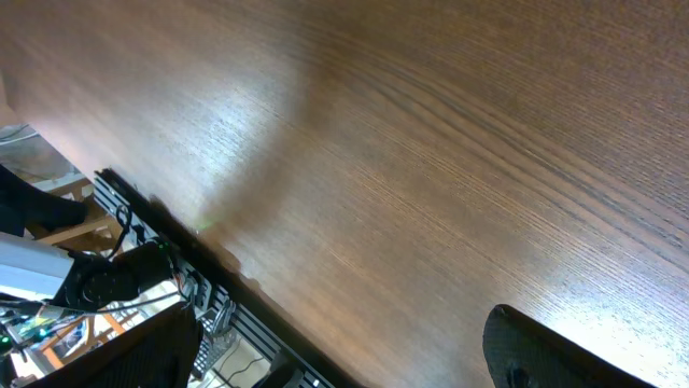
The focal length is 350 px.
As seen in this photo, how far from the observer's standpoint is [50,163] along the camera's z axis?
2261 mm

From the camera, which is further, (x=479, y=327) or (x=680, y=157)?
(x=479, y=327)

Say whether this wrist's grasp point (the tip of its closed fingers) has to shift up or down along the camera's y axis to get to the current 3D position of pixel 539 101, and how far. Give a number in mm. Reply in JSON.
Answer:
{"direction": "up", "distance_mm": 98}

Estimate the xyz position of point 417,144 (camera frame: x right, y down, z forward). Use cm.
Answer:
(6.4, -4.0, 29.6)

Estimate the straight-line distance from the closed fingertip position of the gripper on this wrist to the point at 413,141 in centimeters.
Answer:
22.5

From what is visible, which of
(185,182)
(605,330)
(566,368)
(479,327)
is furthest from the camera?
(185,182)

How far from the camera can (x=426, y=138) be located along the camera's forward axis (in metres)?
0.290

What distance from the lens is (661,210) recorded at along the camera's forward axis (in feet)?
0.735

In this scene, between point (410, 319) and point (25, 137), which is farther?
point (25, 137)

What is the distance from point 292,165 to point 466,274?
0.668ft

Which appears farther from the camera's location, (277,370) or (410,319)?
(277,370)

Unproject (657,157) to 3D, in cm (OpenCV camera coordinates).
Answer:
(19.9, -2.2, 21.7)

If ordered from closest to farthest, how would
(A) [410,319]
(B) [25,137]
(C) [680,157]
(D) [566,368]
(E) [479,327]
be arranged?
(D) [566,368], (C) [680,157], (E) [479,327], (A) [410,319], (B) [25,137]

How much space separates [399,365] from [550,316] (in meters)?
0.171

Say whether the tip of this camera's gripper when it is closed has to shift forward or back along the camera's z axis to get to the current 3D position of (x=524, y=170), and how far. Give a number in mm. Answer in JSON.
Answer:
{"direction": "forward", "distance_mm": 164}

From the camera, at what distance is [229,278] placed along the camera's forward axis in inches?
19.62

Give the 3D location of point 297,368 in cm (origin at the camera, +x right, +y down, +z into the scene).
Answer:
(-5.6, 22.6, 44.8)

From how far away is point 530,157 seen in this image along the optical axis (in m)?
0.254

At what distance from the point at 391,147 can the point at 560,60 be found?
13.7cm

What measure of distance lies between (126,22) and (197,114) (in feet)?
0.528

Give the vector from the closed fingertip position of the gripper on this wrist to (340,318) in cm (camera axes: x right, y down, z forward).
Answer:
(-0.1, 11.1, 31.2)

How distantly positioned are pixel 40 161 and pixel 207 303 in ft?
8.282

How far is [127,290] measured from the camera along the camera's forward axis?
451 millimetres

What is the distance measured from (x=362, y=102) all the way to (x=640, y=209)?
217 millimetres

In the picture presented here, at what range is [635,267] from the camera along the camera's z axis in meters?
0.240

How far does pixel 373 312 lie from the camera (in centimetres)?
37.8

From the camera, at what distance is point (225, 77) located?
0.386 meters
